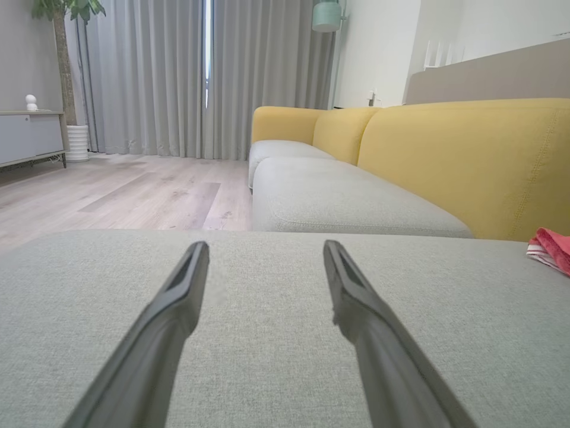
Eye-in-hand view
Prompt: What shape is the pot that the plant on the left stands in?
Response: The pot is roughly cylindrical, with ridges around it.

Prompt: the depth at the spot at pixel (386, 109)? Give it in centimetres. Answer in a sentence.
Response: The range from the camera to the spot at pixel (386, 109) is 157 centimetres.

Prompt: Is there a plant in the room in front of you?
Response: Yes, on the left.

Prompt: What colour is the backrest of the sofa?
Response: Mustard yellow.

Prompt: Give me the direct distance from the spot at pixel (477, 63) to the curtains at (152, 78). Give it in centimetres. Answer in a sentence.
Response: Measured in 3D, the distance from the spot at pixel (477, 63) to the curtains at (152, 78) is 332 centimetres.

